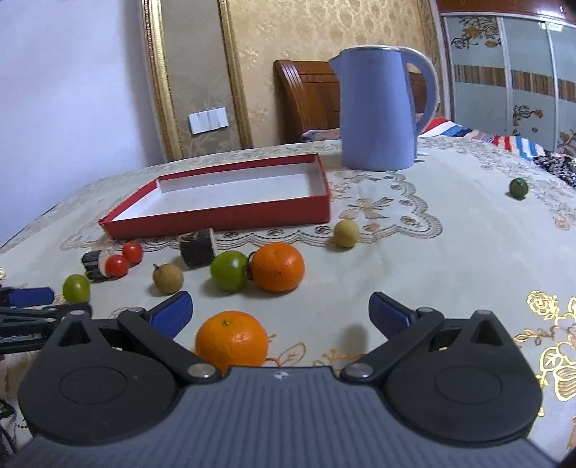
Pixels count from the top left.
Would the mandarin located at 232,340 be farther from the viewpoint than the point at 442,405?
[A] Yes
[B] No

A

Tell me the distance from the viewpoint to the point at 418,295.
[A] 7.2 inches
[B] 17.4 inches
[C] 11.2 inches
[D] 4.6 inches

A

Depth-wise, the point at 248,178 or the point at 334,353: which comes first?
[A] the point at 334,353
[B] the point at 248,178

A

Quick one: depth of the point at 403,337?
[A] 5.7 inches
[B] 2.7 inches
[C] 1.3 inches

B

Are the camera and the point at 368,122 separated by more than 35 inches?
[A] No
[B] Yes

A

